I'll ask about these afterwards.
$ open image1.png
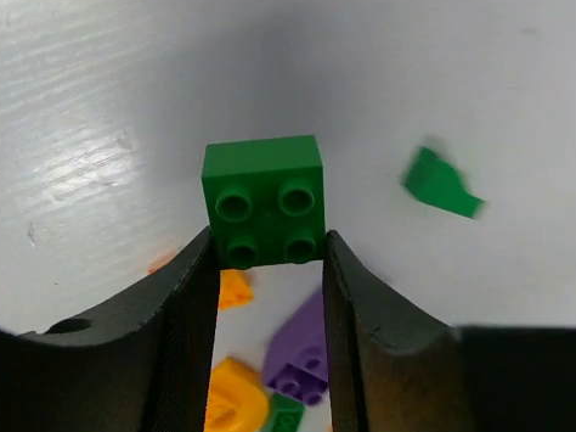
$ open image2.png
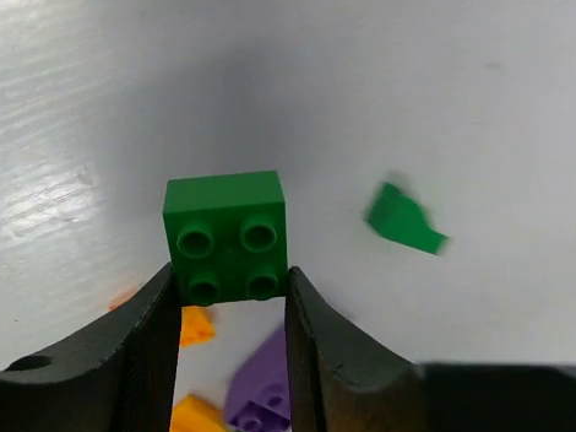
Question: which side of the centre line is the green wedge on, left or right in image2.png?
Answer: right

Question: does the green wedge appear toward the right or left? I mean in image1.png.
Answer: right

